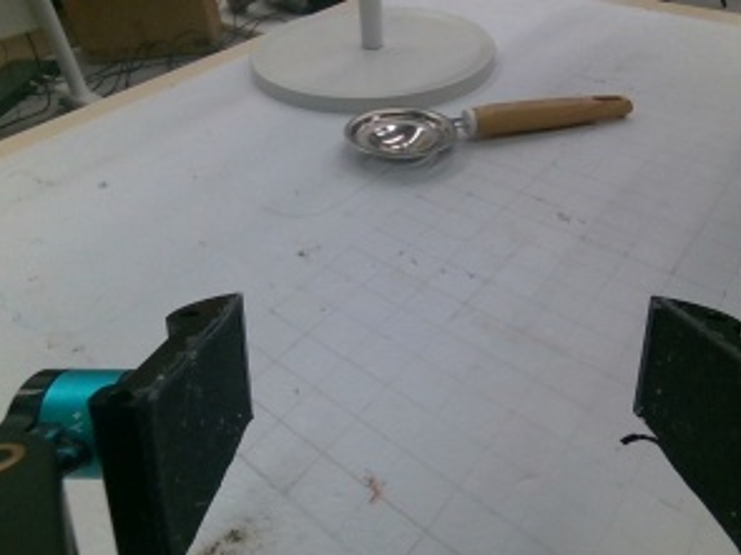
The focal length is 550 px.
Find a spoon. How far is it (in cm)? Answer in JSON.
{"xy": [405, 134], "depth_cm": 35.2}
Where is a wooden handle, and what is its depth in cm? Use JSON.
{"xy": [528, 116], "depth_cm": 35.8}
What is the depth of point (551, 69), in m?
0.447
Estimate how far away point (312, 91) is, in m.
0.404
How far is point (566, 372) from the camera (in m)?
0.226
